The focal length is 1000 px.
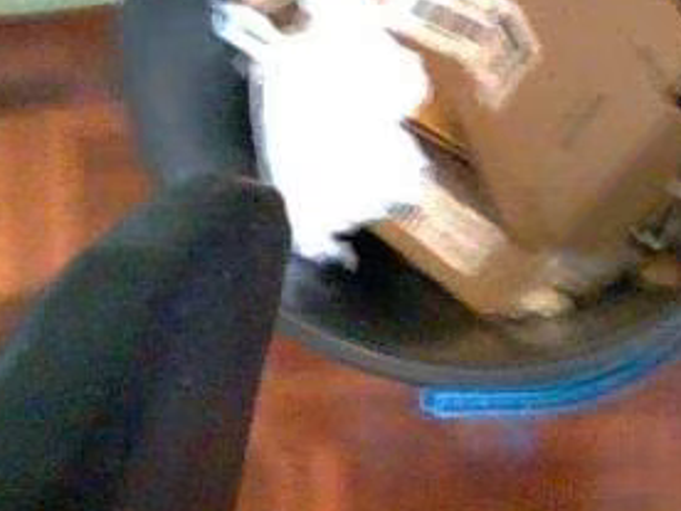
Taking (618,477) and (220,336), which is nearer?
(220,336)

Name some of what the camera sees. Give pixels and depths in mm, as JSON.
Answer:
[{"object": "brown cardboard box", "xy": [494, 40], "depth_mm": 480}]

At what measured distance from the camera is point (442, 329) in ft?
1.558

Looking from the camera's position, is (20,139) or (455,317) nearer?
(455,317)

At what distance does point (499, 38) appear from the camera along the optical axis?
1.566ft

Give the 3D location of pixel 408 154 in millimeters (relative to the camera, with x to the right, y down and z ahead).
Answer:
(35, -52, 508)

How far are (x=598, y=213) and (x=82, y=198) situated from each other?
1.320 ft

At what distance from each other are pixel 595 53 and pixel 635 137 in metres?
0.044

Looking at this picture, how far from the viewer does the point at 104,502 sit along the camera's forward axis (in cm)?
6.5

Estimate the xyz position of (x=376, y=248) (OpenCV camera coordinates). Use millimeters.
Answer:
(19, -4, 522)

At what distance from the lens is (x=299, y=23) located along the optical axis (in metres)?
0.490

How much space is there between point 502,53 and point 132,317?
1.413 ft

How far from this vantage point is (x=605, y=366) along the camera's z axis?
1.321 feet

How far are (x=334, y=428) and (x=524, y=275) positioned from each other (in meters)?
0.228

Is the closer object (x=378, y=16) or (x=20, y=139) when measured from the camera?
(x=378, y=16)

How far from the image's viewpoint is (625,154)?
0.440 m

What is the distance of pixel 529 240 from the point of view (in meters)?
0.491

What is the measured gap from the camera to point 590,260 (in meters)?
0.468
